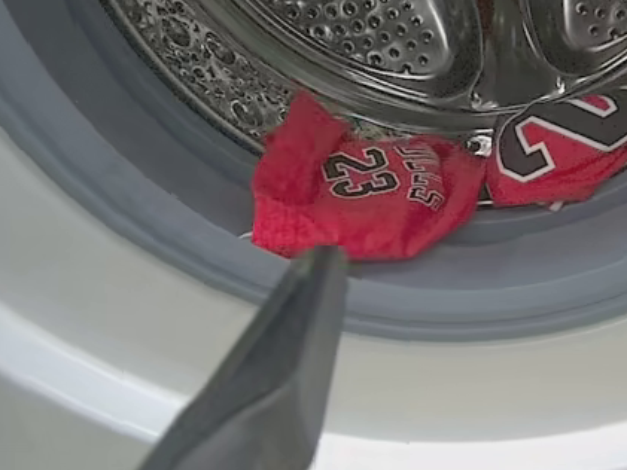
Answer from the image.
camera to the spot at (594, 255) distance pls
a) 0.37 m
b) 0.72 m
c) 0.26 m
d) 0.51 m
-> c
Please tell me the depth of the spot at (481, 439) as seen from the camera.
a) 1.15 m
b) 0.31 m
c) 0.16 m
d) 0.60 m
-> b
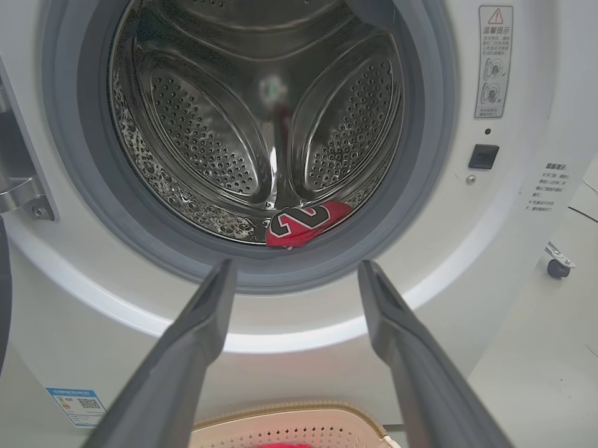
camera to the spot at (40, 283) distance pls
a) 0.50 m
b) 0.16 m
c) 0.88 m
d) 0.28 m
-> d
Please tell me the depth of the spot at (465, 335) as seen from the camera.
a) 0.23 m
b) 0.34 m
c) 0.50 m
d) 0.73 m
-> b
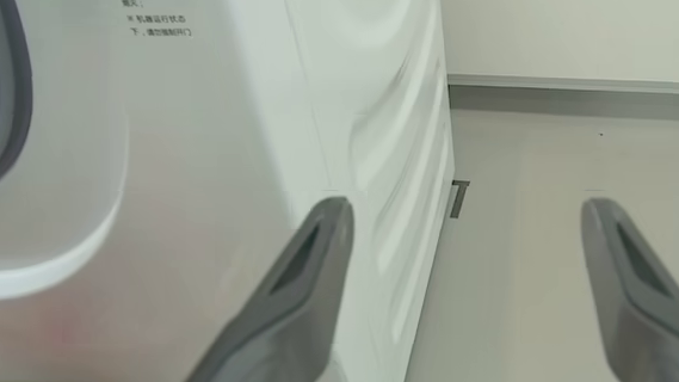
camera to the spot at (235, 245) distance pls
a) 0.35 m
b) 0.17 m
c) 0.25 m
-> a
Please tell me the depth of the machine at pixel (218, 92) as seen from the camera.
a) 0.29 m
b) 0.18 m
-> a
